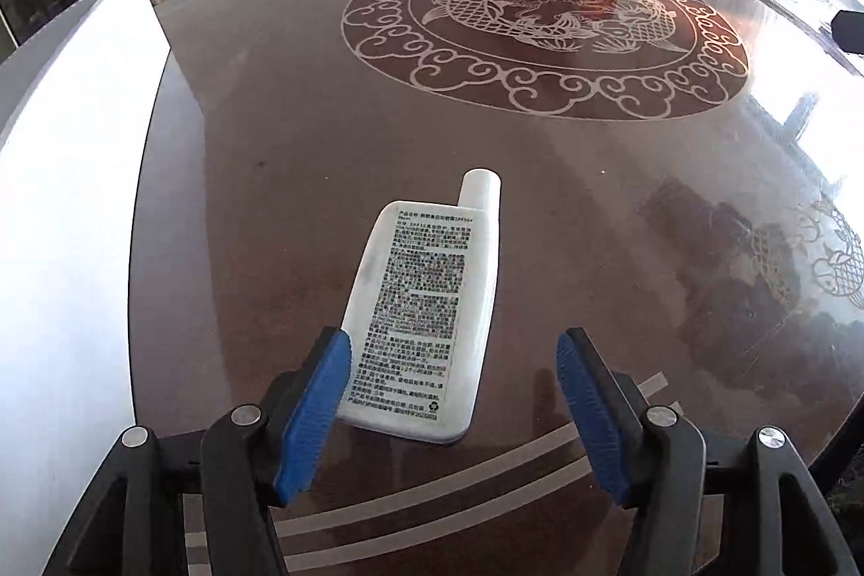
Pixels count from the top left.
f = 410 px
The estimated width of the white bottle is 5 cm.
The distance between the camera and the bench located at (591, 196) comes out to 18 cm.
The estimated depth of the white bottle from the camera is 13 cm.
